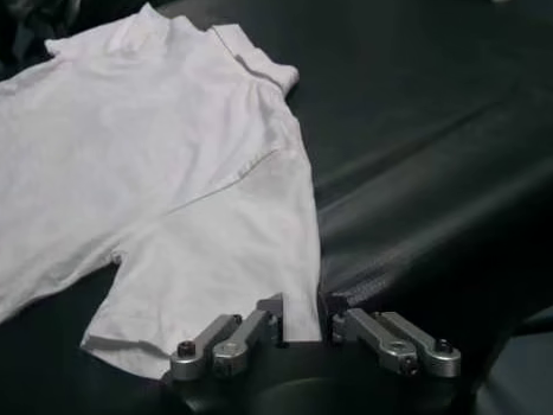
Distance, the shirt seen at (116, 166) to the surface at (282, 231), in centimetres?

17.5 cm

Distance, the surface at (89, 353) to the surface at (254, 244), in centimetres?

12.4 cm

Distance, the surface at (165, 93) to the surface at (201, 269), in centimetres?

22.0 cm

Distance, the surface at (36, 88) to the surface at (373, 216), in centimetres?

42.6 cm

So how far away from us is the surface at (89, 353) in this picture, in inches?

9.7 in

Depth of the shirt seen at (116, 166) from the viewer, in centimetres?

34.7 cm

